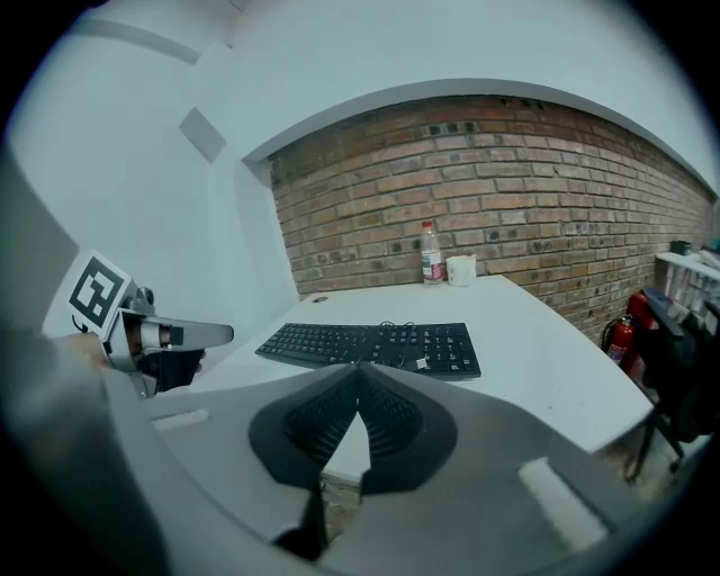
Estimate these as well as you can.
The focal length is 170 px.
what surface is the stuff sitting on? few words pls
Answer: a white desk by a brick wall
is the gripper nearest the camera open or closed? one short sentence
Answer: The gripper looks closed, with its fingertips together.
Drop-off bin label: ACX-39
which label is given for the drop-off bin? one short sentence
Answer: The drop-off bin label is ACX-39.
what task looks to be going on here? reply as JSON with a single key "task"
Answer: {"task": "handling a keyboard or its cable with grippers"}
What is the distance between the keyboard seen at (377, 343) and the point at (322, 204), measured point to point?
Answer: That's roughly 22.9 in.
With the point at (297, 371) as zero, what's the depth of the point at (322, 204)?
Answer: It's 14.1 in deeper.
